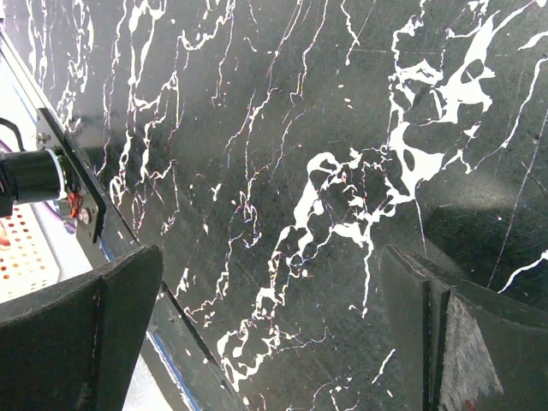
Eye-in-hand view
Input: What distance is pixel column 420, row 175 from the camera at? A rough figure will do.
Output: Approximately 162 millimeters.
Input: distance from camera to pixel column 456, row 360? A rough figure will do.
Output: Approximately 83 millimeters.
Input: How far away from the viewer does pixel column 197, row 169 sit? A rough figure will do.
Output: Approximately 282 millimeters.
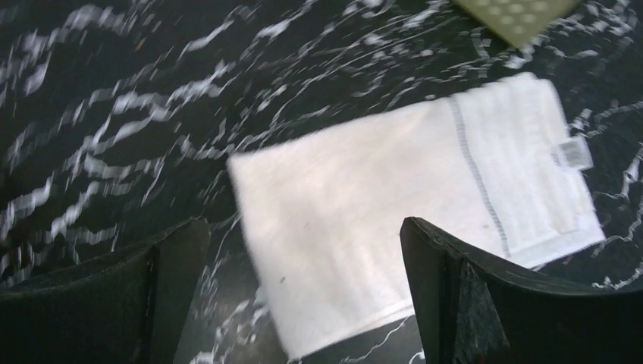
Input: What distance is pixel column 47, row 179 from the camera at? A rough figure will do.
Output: Approximately 290 millimeters.
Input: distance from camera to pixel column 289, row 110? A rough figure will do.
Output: Approximately 313 millimeters.
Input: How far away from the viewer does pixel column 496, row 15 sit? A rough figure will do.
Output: Approximately 319 millimeters.
